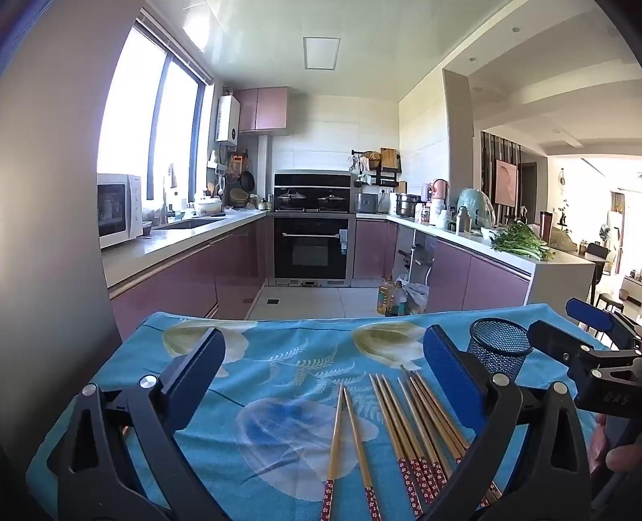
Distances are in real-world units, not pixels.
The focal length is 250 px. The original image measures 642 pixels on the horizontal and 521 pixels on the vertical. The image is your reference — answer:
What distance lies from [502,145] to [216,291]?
4284mm

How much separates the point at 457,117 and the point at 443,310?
5.184ft

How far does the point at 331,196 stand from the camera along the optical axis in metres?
2.62

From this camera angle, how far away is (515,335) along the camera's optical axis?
0.23m

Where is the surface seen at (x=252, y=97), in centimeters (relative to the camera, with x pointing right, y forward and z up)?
(-82.0, 234.1, 188.4)

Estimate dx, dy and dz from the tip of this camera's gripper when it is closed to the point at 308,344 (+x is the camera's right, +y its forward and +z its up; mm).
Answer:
(-23, 229, -95)

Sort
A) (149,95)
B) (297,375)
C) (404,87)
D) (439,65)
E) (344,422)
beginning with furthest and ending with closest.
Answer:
(404,87), (439,65), (149,95), (297,375), (344,422)

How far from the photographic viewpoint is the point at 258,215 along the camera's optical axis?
2.10 m

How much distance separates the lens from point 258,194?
112.17 inches

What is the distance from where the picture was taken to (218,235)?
121.2 centimetres

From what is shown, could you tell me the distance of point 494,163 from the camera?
293.0 centimetres

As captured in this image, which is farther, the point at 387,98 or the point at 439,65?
the point at 387,98

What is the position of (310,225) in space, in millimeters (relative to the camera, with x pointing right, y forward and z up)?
(-128, 2475, 336)

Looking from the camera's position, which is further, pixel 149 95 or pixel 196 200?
pixel 196 200

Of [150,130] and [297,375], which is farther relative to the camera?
[150,130]

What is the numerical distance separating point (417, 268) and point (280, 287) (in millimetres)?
1405

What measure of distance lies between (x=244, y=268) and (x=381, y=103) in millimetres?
2633

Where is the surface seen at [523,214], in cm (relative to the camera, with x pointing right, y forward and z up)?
(228.5, 210.6, 51.0)

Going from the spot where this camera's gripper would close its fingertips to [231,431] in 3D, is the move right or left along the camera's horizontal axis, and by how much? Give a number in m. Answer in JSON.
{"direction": "left", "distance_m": 0.096}

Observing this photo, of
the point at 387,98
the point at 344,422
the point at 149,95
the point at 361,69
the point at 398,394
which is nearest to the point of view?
the point at 344,422

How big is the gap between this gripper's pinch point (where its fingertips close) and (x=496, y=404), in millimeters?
96

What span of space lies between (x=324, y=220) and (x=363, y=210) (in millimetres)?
448

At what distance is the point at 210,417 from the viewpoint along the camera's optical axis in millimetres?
211

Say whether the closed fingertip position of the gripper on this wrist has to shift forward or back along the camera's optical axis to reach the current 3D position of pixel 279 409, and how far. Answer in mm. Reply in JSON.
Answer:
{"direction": "forward", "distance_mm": 110}

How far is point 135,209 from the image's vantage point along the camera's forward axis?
70.2cm

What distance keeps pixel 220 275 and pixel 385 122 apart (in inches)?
107.48

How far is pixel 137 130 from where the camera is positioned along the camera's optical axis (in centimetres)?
111.1
